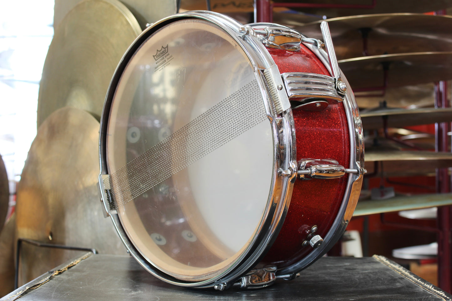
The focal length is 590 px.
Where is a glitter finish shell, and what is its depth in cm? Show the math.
Position in the image: (310, 145)
Edge pixels: (305, 256), (317, 58)
Size in the image = √((317 - 305)² + (256 - 58)²) = 198 px
Actual size ≈ 26.5 cm
Distance from the camera = focal length × actual size / size in the image = 590 × 26.5 / 198 = 79.0 cm
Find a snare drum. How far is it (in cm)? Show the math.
Position in the image: (228, 151)
Edge pixels: (212, 13), (243, 287)
Size in the image = √((243 - 212)² + (287 - 13)²) = 276 px
Actual size ≈ 39.2 cm
Distance from the camera = focal length × actual size / size in the image = 590 × 39.2 / 276 = 83.8 cm
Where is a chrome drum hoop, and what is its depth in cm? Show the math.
Position in the image: (280, 151)
Edge pixels: (210, 13), (230, 284)
Size in the image = √((230 - 210)² + (284 - 13)²) = 272 px
Actual size ≈ 34.8 cm
Distance from the camera = focal length × actual size / size in the image = 590 × 34.8 / 272 = 75.5 cm
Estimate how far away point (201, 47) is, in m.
0.879
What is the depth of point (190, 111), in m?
0.916
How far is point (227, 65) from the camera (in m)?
0.855
